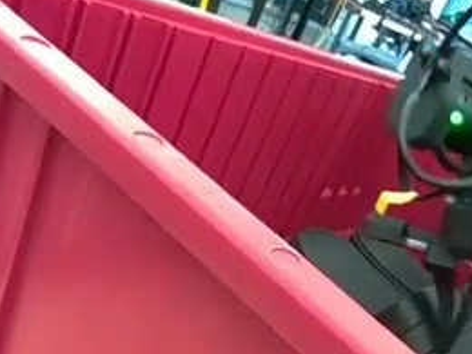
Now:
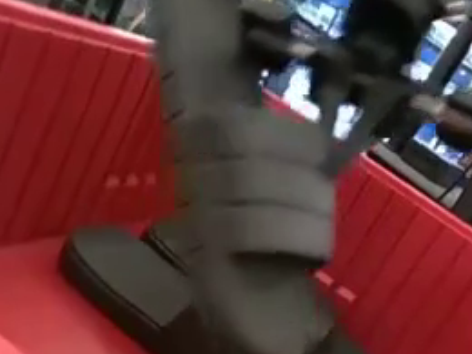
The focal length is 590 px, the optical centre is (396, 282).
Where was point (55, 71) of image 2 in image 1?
[300, 94]
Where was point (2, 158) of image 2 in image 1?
[254, 168]
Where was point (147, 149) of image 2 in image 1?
[357, 162]
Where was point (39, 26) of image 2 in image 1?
[293, 56]
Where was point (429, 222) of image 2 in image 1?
out of view
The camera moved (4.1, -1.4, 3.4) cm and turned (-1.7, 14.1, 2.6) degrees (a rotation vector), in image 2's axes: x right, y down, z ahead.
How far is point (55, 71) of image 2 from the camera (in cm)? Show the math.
In image 1: (300, 94)
Lens distortion: too large to triangulate
Depth: about 43.2 cm
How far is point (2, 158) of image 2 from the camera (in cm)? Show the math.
In image 1: (254, 168)
Lens distortion: too large to triangulate
Depth: about 43.2 cm
